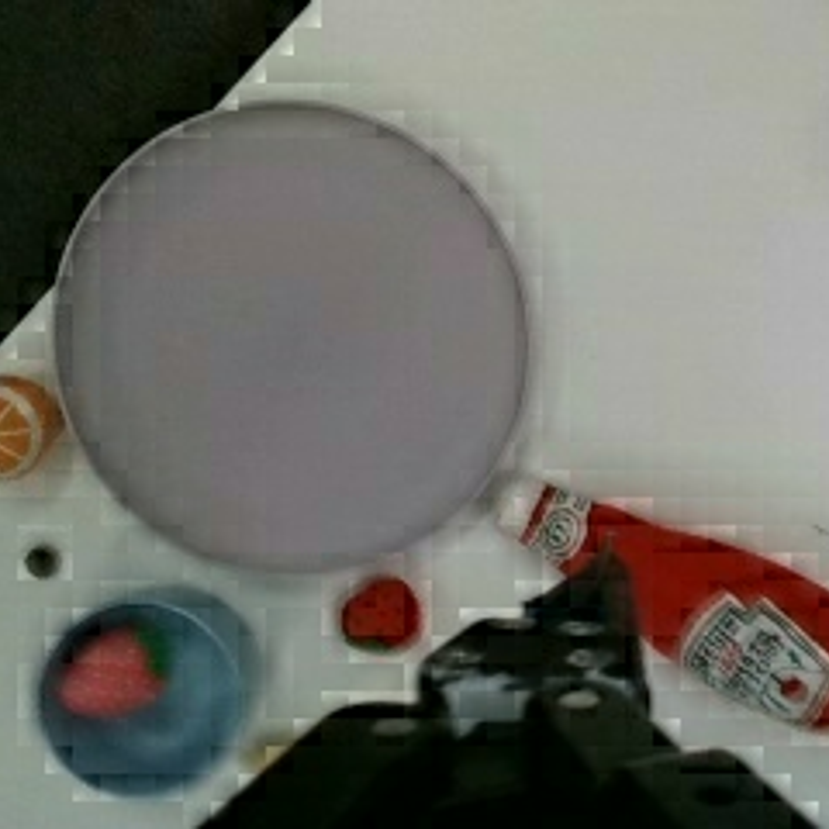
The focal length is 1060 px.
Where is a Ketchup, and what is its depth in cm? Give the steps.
Position in the image: (740, 620)
Edge pixels: (661, 651), (715, 543)
Span in pixels = sqrt((715 - 661)^2 + (651 - 543)^2) = 121 px
Actual span ≈ 6.1 cm
Distance from the camera = focal length * actual span / span in pixels = 1060 * 6.1 / 121 = 53.4 cm
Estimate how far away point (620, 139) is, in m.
0.579
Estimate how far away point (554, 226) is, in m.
0.578
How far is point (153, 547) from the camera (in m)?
0.572
